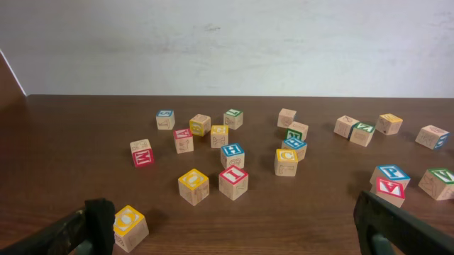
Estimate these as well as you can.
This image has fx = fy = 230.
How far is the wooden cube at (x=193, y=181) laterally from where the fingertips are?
44 millimeters left.
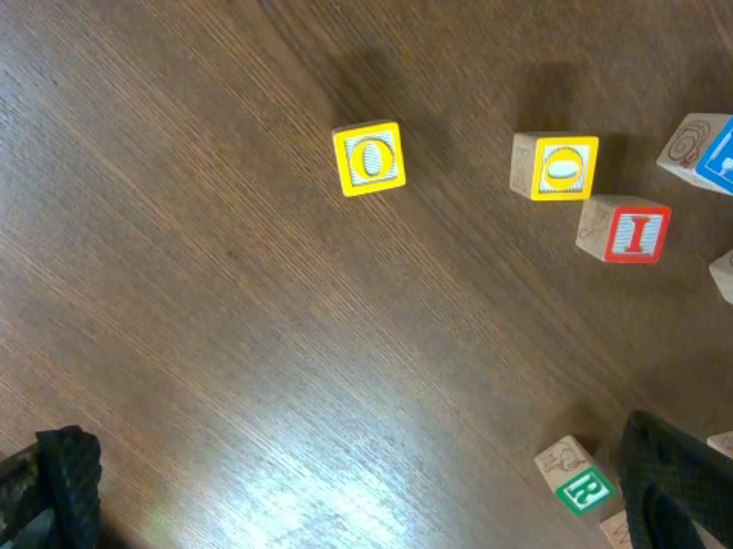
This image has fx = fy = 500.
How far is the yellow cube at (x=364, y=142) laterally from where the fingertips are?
11 millimeters right.
